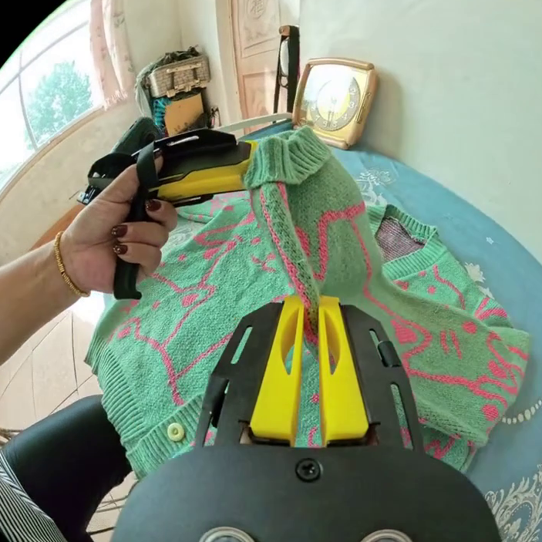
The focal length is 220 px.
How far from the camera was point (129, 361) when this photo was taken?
32.4 cm

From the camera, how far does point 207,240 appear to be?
46.6 cm

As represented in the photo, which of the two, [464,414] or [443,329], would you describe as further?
[443,329]

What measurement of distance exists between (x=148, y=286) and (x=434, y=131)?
0.94 m

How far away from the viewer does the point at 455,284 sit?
12.51 inches

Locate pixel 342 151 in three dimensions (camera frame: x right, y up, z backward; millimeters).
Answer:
(263, 484, -770)

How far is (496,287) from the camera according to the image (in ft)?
1.01

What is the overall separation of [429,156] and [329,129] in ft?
1.43

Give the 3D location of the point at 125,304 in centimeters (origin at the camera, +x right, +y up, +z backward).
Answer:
(-30.1, -5.8, -39.4)

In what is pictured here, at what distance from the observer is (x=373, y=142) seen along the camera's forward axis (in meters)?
0.76

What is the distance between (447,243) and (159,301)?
2.131ft

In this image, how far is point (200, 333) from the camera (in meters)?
0.34

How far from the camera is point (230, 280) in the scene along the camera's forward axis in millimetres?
408

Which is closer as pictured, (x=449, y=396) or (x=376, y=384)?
(x=376, y=384)

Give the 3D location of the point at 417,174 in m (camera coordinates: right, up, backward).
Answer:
(0.499, 0.367, -0.623)

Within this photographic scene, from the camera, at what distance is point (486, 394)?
6.70 inches

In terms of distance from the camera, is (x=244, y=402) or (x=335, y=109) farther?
(x=335, y=109)

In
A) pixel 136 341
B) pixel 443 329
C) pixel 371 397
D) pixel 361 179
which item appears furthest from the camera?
pixel 361 179

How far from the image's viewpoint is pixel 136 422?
9.85 inches

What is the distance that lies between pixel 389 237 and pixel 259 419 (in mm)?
475

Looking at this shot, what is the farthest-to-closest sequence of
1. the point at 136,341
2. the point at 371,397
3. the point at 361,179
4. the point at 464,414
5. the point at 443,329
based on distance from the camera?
the point at 361,179
the point at 136,341
the point at 443,329
the point at 464,414
the point at 371,397

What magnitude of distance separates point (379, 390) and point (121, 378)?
1.348ft

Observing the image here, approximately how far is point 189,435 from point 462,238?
2.316 feet
